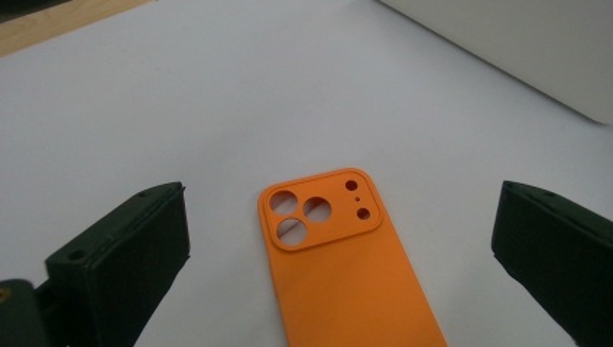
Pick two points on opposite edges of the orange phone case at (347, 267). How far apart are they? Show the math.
Physical size ≈ 7.3 cm
Endpoints: (275, 285), (403, 254)
Size in the image = √((403 - 275)² + (285 - 254)²) = 132 px
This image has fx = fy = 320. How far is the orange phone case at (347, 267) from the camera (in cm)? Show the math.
Distance = focal length · physical size / size in the image = 320 · 7.3 / 132 = 17.7 cm
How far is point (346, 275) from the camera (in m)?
0.170
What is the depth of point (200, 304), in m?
0.169
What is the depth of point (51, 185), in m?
0.204
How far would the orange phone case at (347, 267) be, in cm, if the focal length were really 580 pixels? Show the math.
Distance = focal length · physical size / size in the image = 580 · 7.3 / 132 = 32.1 cm
